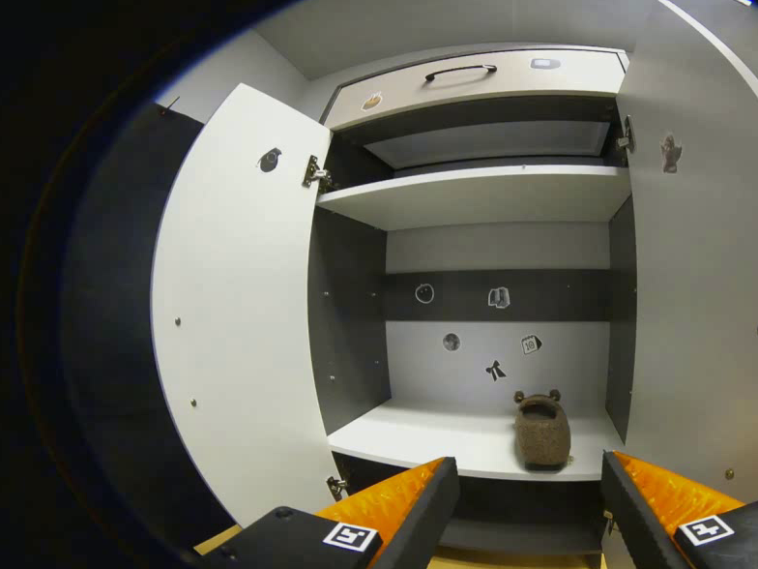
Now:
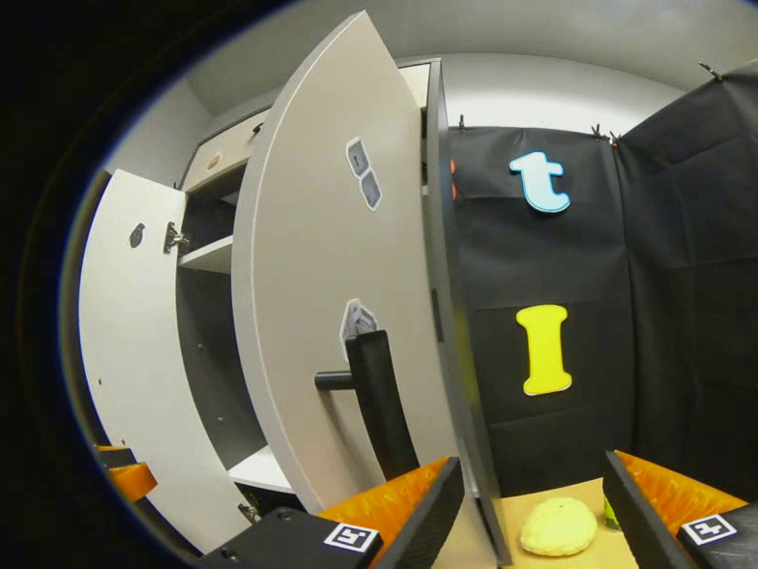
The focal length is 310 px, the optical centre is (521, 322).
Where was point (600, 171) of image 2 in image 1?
hidden
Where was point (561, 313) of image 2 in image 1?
hidden
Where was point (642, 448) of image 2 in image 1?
hidden
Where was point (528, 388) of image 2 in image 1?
hidden
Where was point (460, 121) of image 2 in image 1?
hidden
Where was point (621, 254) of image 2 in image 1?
hidden
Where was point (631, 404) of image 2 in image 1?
hidden
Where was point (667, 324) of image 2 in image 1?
out of view
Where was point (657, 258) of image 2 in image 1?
out of view
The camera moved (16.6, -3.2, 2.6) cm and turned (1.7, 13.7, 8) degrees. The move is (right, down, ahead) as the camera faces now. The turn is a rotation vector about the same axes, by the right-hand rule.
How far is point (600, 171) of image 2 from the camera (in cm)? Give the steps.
Match in image 1: hidden, so can't triangulate
Estimated depth ≈ 100.7 cm
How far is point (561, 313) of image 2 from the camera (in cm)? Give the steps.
Match in image 1: hidden, so can't triangulate
Estimated depth ≈ 96.5 cm
